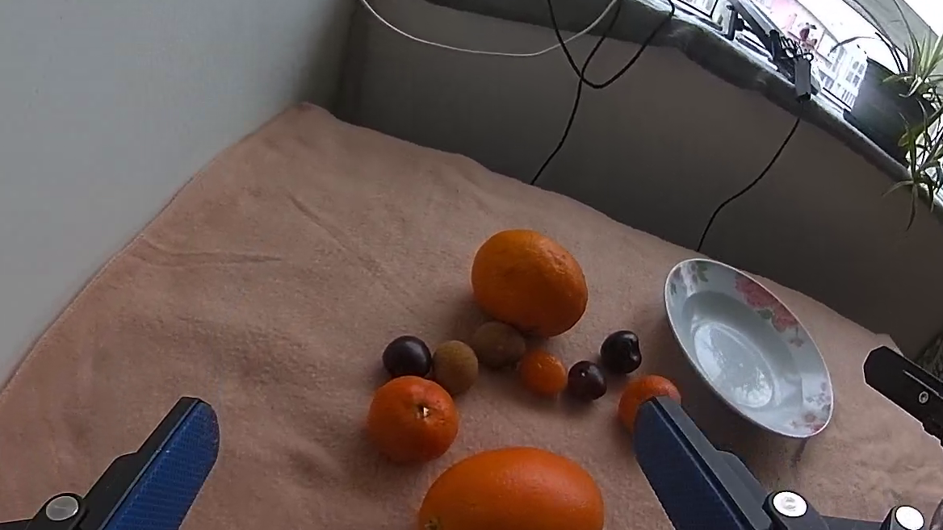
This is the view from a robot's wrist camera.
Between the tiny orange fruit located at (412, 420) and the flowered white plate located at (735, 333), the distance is 12 inches.
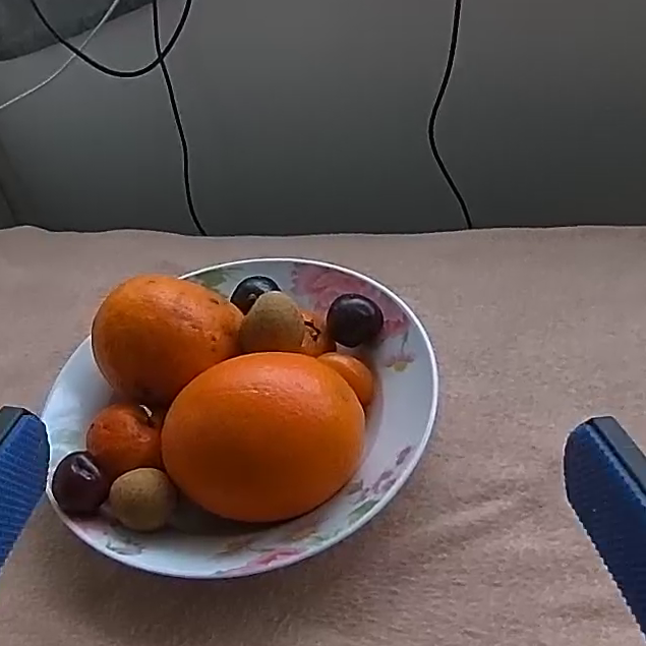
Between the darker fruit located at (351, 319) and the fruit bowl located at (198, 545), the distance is 5 inches.
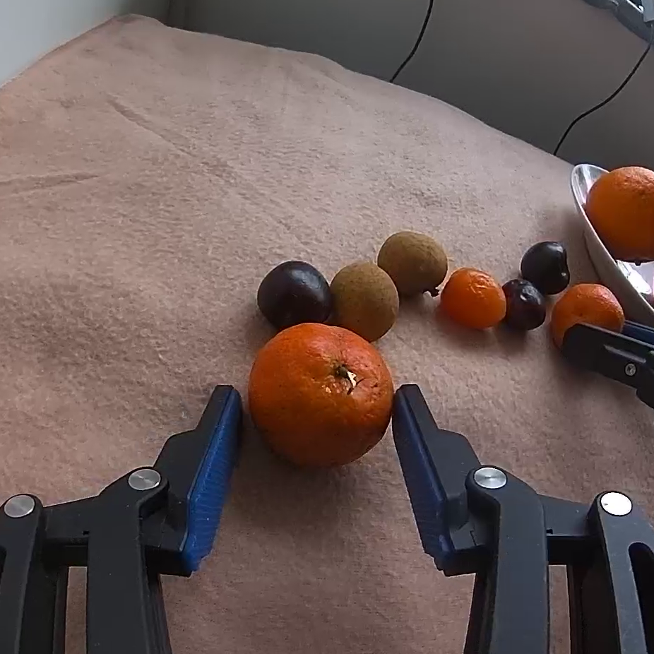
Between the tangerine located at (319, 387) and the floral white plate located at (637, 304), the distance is 8 inches.
